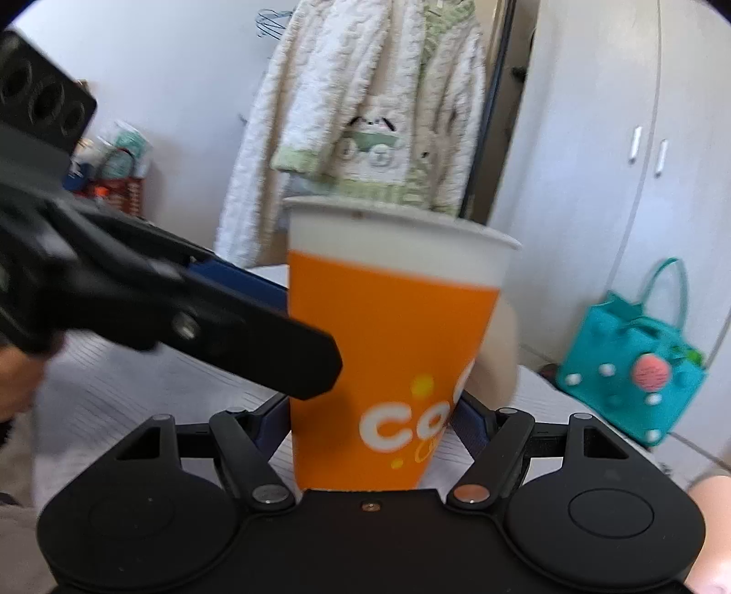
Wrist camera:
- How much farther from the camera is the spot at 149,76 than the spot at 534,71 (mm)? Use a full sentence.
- The front-to-back separation from the spot at 534,71 back to the spot at 149,76 is 188mm.
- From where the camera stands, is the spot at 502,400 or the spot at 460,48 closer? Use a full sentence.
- Of the spot at 460,48 and the spot at 502,400, the one nearer the lens is the spot at 502,400.
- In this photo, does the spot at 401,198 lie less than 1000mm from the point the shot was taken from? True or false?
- true
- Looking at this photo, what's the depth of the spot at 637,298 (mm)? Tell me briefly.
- Measured from the camera, the spot at 637,298 is 599mm away.
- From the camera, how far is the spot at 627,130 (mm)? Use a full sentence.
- The distance between the lens and the spot at 627,130 is 515mm.
